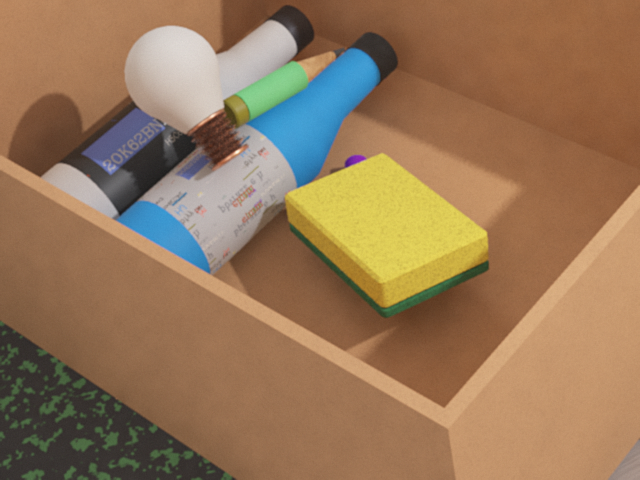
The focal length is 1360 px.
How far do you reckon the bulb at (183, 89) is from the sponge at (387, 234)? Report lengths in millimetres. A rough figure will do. 135
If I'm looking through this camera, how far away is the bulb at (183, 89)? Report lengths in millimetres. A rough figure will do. 729
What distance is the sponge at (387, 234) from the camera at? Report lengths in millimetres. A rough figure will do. 717
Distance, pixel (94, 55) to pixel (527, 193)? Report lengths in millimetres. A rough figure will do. 278
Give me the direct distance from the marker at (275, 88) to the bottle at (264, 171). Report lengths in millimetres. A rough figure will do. 49
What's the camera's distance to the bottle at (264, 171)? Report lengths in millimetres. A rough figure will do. 771
